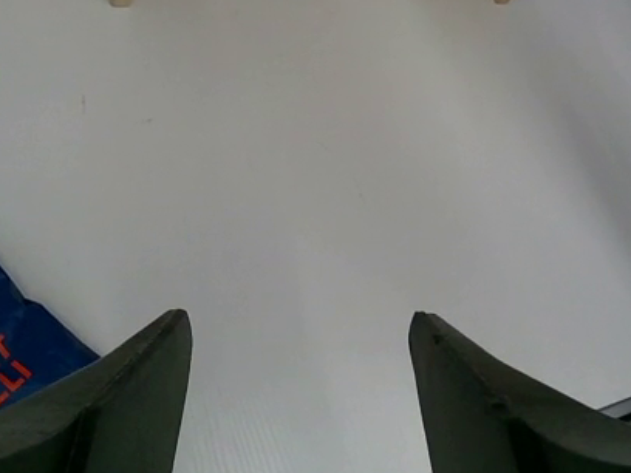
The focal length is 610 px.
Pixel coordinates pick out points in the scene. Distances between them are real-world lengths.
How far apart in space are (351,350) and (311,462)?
0.272 feet

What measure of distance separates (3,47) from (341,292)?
30.0 cm

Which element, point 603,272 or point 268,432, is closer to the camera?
point 268,432

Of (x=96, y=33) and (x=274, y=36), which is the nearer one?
(x=96, y=33)

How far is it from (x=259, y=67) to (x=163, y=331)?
15.93 inches

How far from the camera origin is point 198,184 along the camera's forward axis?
440 mm

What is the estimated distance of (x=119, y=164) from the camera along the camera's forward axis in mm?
425

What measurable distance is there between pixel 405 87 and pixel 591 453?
506 mm

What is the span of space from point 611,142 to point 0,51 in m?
0.55

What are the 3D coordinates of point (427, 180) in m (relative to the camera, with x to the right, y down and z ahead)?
(0.095, -0.047, 0.511)

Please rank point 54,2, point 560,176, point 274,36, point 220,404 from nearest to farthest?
point 220,404, point 54,2, point 274,36, point 560,176

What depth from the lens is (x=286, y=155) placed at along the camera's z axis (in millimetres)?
474

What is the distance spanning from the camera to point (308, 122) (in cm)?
49.2

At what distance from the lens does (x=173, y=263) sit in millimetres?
412

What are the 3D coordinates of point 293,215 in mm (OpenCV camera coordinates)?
(-17, -15, 456)

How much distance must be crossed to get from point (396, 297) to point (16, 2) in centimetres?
35.9

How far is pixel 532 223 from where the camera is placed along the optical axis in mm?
532

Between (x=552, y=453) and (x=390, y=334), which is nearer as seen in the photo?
(x=552, y=453)

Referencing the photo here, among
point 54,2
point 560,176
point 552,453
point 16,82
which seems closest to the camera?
point 552,453

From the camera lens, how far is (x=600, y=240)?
1.812 ft

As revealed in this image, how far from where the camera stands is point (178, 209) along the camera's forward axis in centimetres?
42.7

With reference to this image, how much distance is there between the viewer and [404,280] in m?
0.47

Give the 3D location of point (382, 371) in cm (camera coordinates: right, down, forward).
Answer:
(4.8, 9.8, 43.3)
